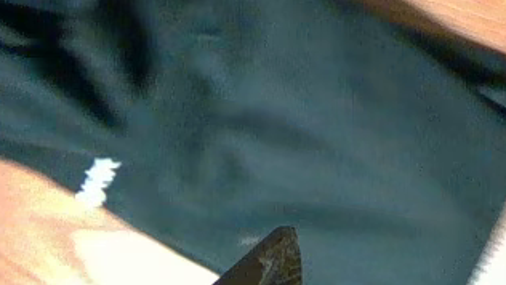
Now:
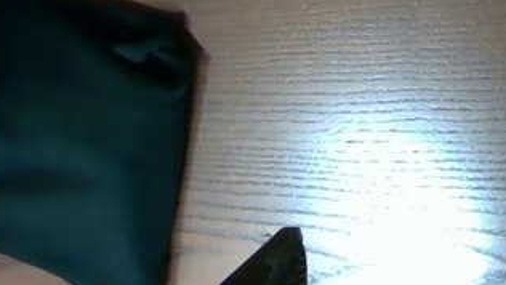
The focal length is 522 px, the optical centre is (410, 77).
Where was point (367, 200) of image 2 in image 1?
out of view
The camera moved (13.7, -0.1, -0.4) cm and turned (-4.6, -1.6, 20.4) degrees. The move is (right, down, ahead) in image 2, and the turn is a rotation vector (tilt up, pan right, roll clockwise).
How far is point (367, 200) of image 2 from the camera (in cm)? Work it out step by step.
Same point in image 1: out of view, so can't triangulate
Depth ≈ 27.9 cm
